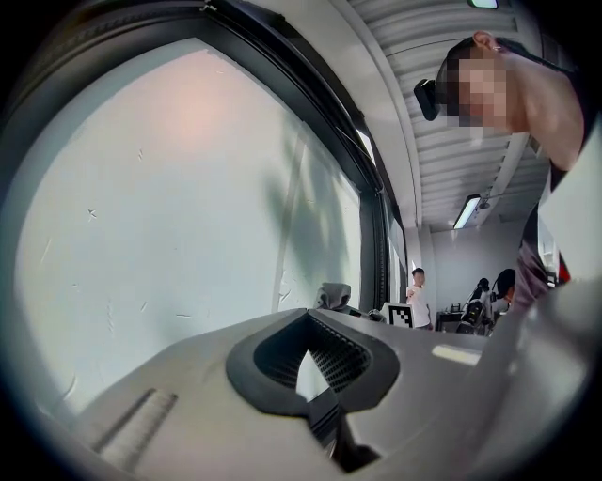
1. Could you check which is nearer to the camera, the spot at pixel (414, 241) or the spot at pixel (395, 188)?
The spot at pixel (395, 188)
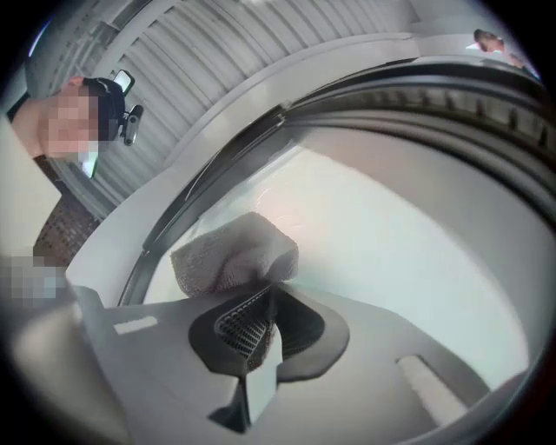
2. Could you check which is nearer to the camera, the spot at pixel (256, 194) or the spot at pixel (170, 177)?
The spot at pixel (256, 194)
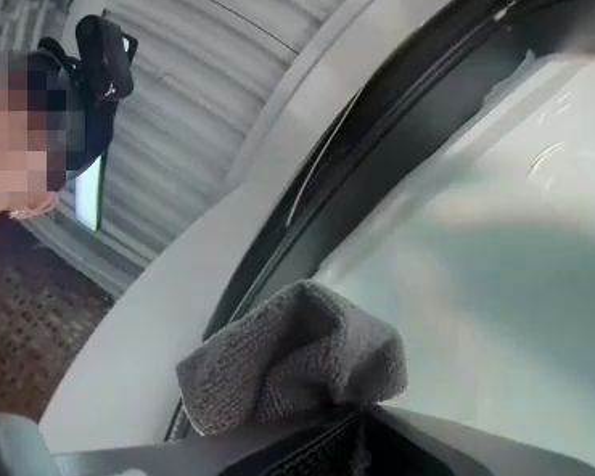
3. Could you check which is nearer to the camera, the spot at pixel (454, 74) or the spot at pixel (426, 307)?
The spot at pixel (426, 307)
